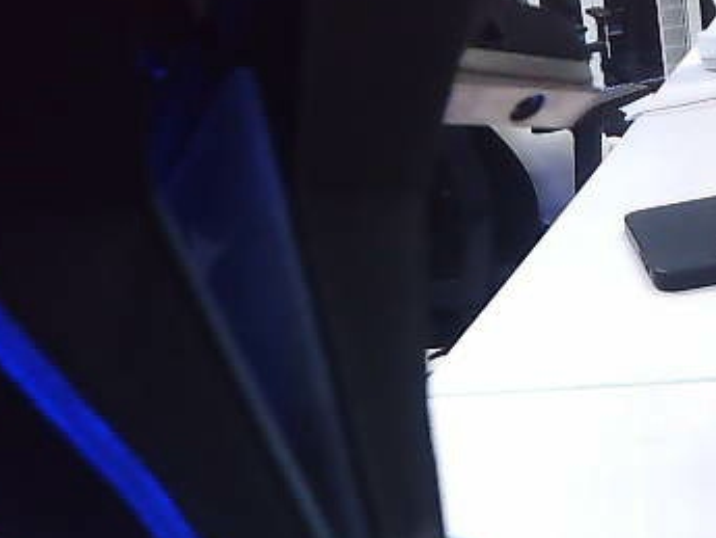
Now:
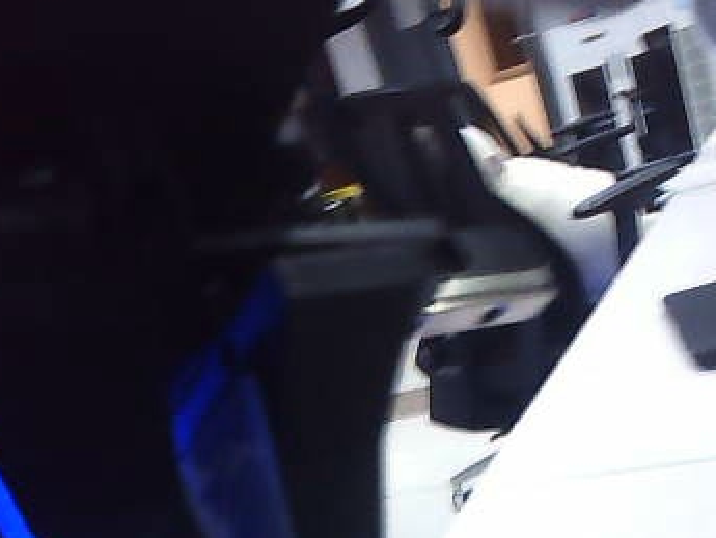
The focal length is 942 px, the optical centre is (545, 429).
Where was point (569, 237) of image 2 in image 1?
[527, 153]
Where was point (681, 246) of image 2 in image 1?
[646, 167]
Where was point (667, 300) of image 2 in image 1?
[629, 218]
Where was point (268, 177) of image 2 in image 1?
moved
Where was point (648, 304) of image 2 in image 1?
[608, 223]
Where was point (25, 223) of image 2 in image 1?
out of view
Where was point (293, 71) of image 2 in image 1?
moved
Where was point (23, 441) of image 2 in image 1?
moved
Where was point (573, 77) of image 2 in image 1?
out of view
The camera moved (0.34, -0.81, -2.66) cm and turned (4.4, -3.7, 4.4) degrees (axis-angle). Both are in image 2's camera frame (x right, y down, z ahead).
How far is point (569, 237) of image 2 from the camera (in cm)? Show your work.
Same point in image 1: (527, 153)
Lens distortion: small
Without the rotation = (527, 153) rotated by (-4.4, 3.7, -4.4) degrees = (570, 230)
Disparity in y = 230 - 237 = -7 px, too small to triangulate
Depth by eye ≈ 178.5 cm
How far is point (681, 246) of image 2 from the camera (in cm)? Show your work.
Same point in image 1: (646, 167)
Lens distortion: small
Without the rotation = (646, 167) rotated by (-4.4, 3.7, -4.4) degrees = (688, 232)
Disparity in y = 232 - 246 = -14 px
Pixels from centre = 232 - 429 = -197 px
Depth = (focal length × move down - pixels from centre × move ahead) / disparity = (942 × (-0.81) - (-197) × (-2.66)) / (-14) = (-763.02 - 524.02) / (-14) = -1287.04 / (-14) = 91.9 cm
